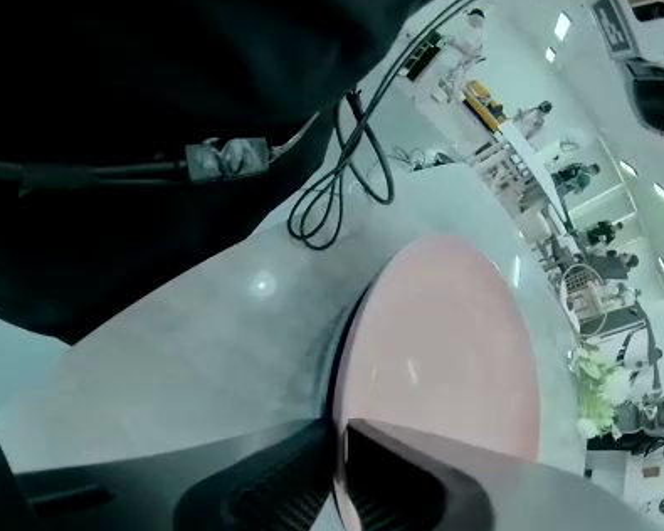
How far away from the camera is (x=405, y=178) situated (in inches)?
12.98

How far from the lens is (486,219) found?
1.353 feet

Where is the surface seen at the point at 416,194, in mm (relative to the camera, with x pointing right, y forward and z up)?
(112, 325, 97)

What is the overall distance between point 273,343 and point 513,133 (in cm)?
166.1

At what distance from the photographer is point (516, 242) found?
1.476 feet

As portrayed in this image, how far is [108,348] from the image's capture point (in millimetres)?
112

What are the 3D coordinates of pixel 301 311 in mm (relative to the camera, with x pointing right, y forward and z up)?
(-22, 180, -33)

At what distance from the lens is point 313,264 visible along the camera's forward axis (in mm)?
202

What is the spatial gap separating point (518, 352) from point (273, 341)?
0.218 metres

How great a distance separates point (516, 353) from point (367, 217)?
198mm

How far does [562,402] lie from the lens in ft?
1.023

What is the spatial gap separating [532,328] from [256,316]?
431 millimetres

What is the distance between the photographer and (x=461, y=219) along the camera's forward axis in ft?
1.181

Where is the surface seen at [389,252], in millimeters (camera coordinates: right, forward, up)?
(57, 250, 13)

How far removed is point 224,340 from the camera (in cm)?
14.7

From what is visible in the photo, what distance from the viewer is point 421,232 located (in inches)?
11.47

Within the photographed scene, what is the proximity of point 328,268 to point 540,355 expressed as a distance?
394 millimetres
